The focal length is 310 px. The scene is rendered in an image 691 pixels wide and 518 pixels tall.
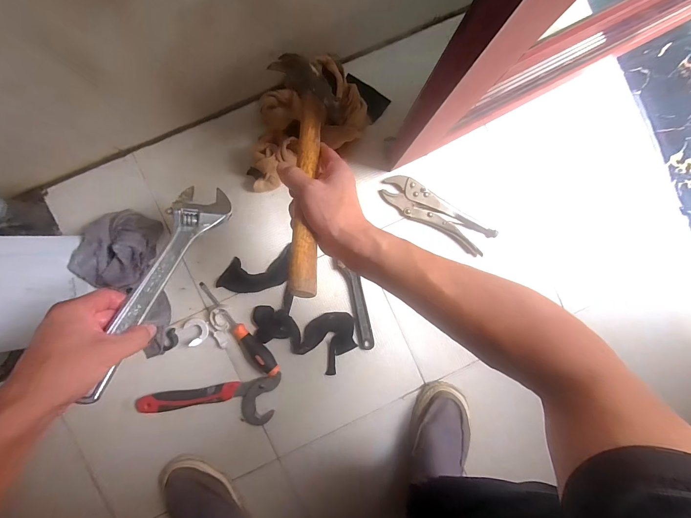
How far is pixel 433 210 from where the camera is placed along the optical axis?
572mm

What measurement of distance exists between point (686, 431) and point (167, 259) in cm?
49.8

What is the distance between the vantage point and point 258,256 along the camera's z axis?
0.562 metres

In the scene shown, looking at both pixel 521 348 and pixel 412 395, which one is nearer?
pixel 521 348

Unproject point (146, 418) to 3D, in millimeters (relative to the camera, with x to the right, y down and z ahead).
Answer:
(-359, 287, 565)

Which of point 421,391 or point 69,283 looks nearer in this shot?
point 69,283

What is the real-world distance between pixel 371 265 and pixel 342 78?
370 millimetres

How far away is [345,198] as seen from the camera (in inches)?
12.82

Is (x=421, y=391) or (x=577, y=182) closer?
(x=421, y=391)

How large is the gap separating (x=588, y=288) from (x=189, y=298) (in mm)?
850

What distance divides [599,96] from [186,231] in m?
0.811

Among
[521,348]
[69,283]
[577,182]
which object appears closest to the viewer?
[521,348]

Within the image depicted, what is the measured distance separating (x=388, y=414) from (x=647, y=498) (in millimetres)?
444

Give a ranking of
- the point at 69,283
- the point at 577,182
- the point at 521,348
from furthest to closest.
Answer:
the point at 577,182 → the point at 69,283 → the point at 521,348

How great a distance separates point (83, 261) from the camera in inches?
18.95

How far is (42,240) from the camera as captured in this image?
1.474 ft

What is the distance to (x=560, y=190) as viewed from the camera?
0.737 m

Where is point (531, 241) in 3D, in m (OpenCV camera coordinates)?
(0.474, -0.045, 0.800)

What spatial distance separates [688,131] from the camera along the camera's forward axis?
60.8 cm

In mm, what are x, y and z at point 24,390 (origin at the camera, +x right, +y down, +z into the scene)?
(-262, 107, 257)

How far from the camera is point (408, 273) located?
0.995 feet

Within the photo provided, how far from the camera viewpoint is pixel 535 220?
0.785 meters

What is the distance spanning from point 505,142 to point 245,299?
2.362 ft
